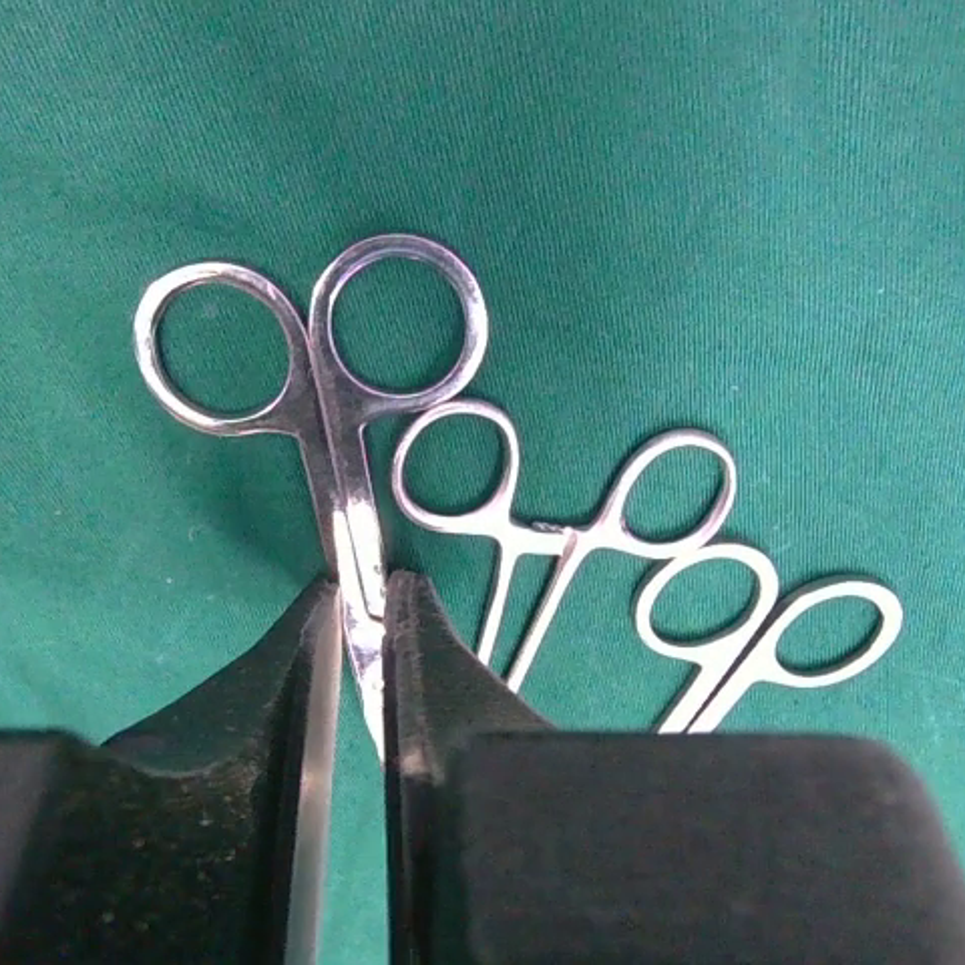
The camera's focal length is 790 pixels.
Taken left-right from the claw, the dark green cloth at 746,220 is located 5.6 cm right.
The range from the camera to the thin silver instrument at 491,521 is 13.7 cm.
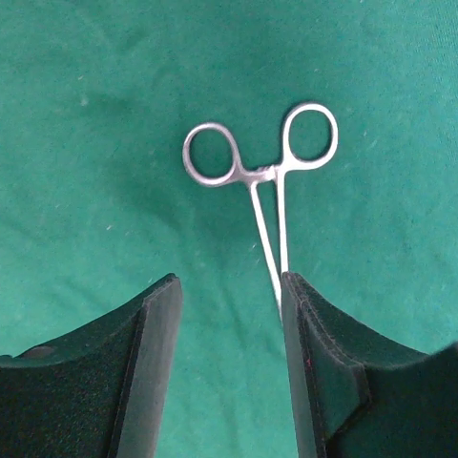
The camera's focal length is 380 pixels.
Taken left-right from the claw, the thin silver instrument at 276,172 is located 1.9 cm right.
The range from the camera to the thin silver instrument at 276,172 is 15.4 cm.
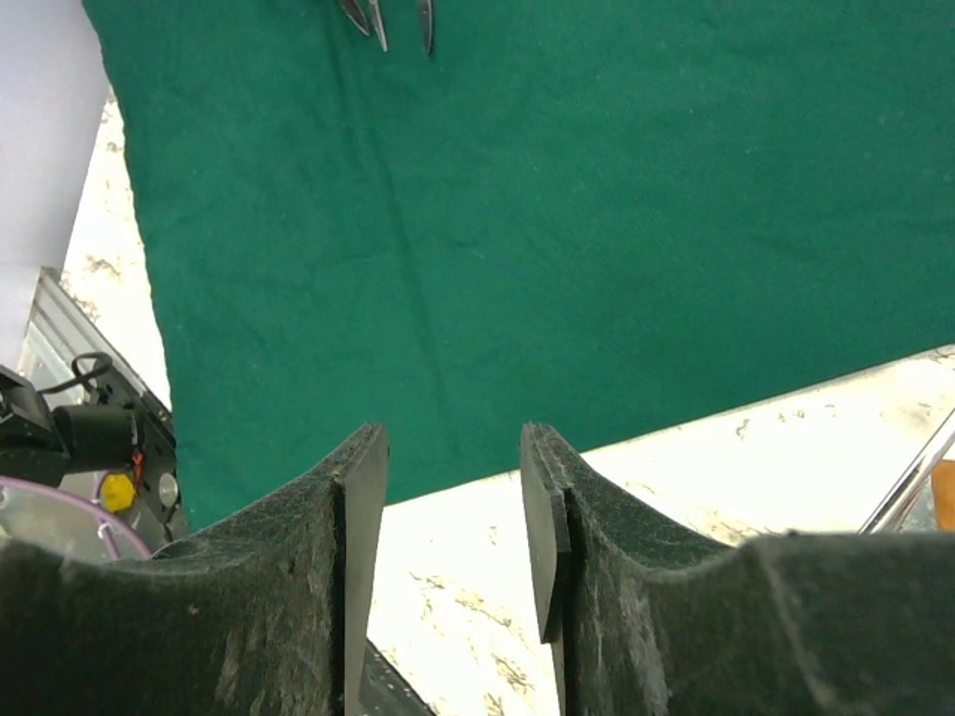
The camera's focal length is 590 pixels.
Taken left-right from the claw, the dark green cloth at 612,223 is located 7.7 cm right.
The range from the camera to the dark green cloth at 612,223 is 29.8 cm.
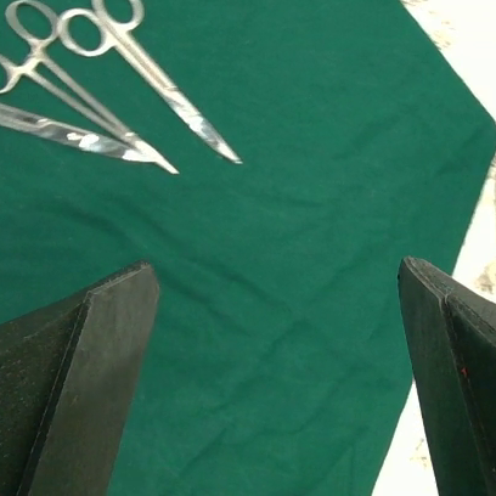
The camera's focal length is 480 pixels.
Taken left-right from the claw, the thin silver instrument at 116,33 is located 10.4 cm left.
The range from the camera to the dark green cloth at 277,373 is 35.3 cm.
